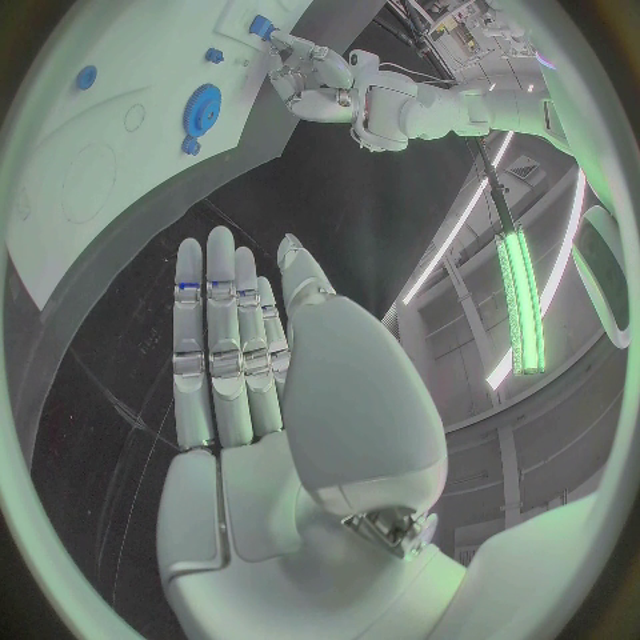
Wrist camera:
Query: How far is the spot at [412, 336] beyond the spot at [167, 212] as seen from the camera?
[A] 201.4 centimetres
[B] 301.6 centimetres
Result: [A] 201.4 centimetres
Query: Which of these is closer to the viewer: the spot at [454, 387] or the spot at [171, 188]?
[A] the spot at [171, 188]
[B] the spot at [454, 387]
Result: [A] the spot at [171, 188]
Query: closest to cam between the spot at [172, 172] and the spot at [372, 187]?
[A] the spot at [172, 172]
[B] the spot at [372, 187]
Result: [A] the spot at [172, 172]
